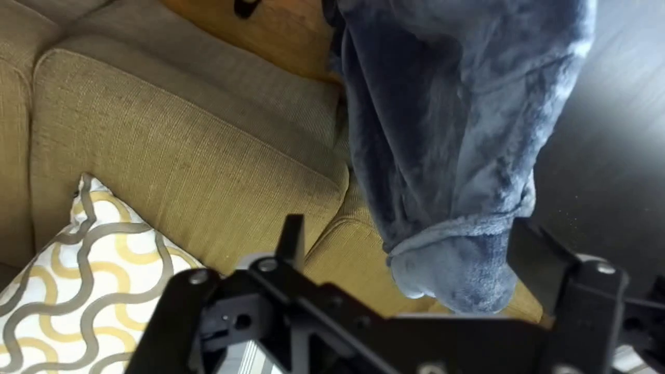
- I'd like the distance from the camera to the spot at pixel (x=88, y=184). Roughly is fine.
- about 702 mm
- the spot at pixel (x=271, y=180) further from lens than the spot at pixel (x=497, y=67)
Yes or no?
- yes
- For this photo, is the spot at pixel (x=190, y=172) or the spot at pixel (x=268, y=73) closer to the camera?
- the spot at pixel (x=190, y=172)
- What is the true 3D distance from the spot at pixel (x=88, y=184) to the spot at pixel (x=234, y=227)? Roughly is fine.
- about 274 mm
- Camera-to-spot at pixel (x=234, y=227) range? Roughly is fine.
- about 759 mm
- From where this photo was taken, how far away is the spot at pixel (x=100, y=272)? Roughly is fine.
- about 700 mm
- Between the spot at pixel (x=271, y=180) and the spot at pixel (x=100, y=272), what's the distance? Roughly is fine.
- about 355 mm
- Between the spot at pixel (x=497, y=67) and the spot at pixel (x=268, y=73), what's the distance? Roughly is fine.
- about 787 mm
